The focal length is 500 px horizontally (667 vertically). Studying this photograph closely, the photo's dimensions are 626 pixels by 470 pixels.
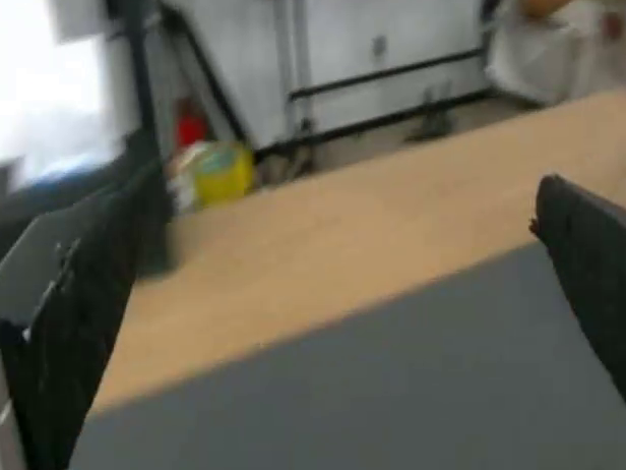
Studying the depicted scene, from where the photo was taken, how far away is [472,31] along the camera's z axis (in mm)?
3237

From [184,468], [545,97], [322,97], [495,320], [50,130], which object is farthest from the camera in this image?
[322,97]

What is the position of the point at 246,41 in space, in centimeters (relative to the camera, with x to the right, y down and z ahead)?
(-38.3, -84.5, 280.5)

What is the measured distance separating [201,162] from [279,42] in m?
2.028

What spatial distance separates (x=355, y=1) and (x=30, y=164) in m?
2.651

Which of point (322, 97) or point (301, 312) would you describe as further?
point (322, 97)

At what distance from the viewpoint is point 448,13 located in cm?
315.2

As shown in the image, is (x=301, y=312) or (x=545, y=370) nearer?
(x=545, y=370)

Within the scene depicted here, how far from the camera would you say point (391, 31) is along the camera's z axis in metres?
3.053

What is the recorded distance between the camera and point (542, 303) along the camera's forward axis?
1.495ft

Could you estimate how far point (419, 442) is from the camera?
0.360 m

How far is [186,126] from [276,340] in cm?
225.6

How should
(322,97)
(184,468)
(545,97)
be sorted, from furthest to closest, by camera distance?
(322,97) > (545,97) > (184,468)

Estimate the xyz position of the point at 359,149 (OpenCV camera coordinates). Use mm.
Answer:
(281, -394, 2962)

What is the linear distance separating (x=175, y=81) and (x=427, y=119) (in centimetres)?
153.0

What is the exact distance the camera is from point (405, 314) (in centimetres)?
46.2

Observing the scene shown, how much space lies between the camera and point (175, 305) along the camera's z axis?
50.7 centimetres

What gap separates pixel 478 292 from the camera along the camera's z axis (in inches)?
18.73

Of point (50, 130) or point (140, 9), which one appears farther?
point (140, 9)

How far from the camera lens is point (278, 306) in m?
0.488

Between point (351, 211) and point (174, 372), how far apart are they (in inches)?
10.75

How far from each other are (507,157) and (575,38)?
128.3 centimetres

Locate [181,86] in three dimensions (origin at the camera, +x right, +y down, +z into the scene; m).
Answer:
(-0.717, -0.610, 2.656)
